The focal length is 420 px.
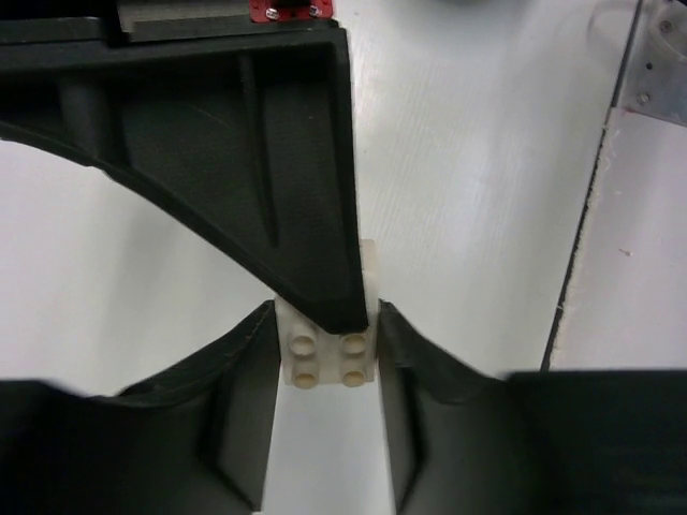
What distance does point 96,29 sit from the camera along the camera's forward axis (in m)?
0.086

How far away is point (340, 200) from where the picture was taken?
11.4cm

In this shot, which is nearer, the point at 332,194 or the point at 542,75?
the point at 332,194

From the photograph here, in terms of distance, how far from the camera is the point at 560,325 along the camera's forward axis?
0.364 meters

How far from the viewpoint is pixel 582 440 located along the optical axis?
31 mm

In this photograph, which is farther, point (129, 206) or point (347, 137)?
point (129, 206)

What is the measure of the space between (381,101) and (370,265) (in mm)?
268

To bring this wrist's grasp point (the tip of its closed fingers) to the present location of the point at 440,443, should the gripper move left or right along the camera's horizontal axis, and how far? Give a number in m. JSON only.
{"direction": "right", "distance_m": 0.018}

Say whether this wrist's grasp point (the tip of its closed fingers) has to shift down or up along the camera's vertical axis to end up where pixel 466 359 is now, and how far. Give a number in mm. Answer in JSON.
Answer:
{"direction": "down", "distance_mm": 70}

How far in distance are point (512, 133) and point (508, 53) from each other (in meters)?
0.070

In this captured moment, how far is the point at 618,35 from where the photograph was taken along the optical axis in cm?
36.9

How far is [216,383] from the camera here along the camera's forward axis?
3.05 inches

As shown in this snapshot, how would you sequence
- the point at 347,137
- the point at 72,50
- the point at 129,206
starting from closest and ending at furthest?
1. the point at 72,50
2. the point at 347,137
3. the point at 129,206

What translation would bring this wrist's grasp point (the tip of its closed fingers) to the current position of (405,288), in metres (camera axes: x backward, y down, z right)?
(-0.211, 0.007, 0.056)

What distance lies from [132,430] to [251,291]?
0.311m

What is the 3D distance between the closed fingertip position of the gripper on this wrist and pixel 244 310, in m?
0.220

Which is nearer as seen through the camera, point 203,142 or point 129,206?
point 203,142

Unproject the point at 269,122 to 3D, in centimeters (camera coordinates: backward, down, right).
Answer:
(-10.6, -3.4, -2.0)

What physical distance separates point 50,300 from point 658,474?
0.414 m

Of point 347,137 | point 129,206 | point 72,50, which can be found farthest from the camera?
point 129,206

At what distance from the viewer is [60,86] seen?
0.091m

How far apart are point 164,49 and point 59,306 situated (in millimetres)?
336

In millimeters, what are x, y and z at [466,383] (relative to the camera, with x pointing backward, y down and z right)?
(-75, 23, 21)

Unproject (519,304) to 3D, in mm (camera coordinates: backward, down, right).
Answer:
(-365, 40, 149)

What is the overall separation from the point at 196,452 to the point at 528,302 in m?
0.353

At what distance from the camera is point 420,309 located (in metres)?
0.360

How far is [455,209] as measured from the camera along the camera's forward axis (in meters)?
0.362
